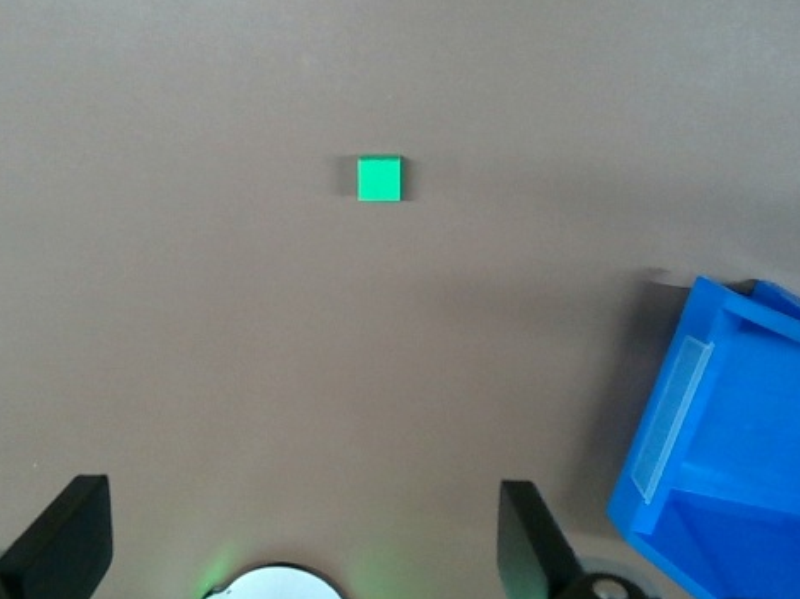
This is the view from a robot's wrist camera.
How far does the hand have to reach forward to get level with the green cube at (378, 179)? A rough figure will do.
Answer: about 16 inches
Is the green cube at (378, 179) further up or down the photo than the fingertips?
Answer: up
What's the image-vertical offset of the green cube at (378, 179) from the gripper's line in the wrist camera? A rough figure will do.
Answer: up: 4 inches
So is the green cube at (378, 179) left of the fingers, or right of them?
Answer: right
